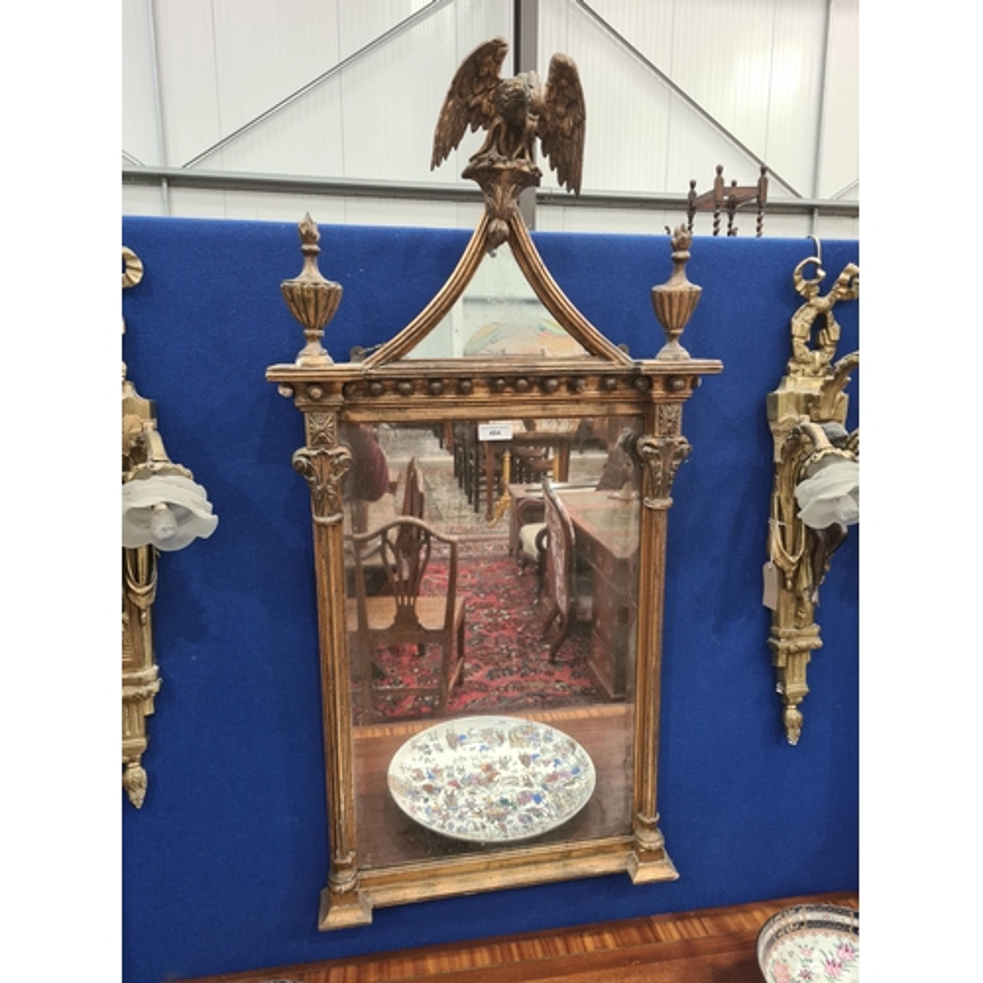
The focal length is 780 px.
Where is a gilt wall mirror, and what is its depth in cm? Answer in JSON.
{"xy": [488, 551], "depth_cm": 95.7}
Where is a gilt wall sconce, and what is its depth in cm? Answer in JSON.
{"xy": [142, 541], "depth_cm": 82.2}
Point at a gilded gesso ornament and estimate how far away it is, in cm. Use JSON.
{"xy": [793, 464], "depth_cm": 101.6}
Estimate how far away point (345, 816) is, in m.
0.95
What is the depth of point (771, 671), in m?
1.09
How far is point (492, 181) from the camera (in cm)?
86.3
